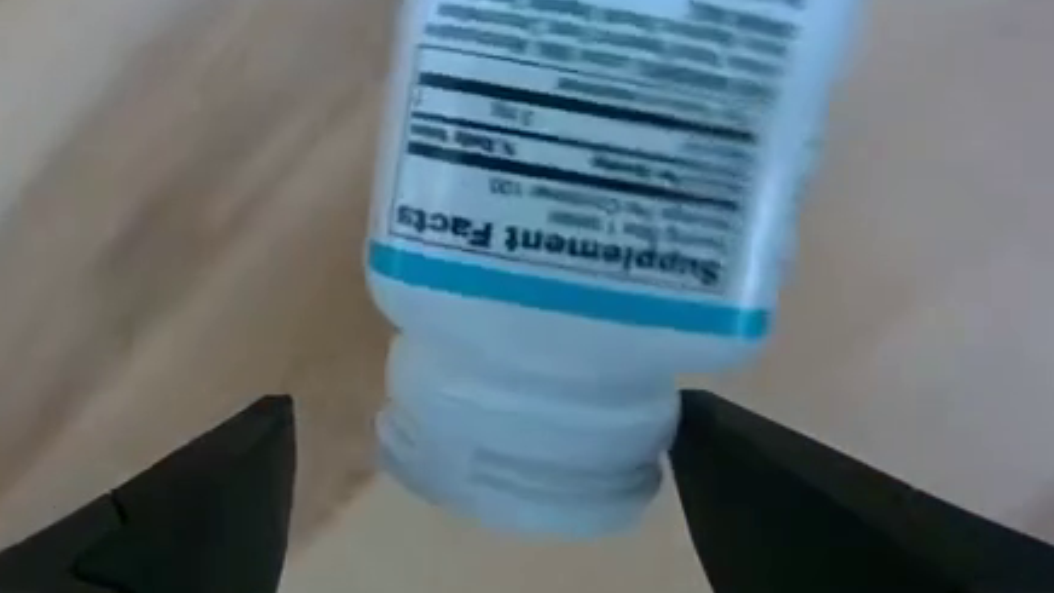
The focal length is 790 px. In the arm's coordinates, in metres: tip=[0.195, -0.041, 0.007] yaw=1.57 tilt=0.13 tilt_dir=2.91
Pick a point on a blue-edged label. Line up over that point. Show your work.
Blue-edged label: at (540, 294)
Where the gripper would land: (484, 429)
Offset right in the picture: about 0.004 m
Offset up in the picture: about 0.024 m
Picture right, in the arm's axes = (cos(yaw), sin(yaw)) = (cos(1.57), sin(1.57)) = (0.001, 1.000)
Picture up, in the arm's axes = (-sin(yaw), cos(yaw)) = (-1.000, 0.001)
Move = offset right * picture right + offset up * picture up = 0.004 * (0.001, 1.000) + 0.024 * (-1.000, 0.001) = (-0.024, 0.004) m
New position = tip + move = (0.195, -0.041) + (-0.024, 0.004) = (0.171, -0.037) m
Distance to move = sqrt((-0.024)^2 + 0.004^2) = 0.024 m
Lined up before the move (within 0.02 m)? 0.024 >= 0.02, so no
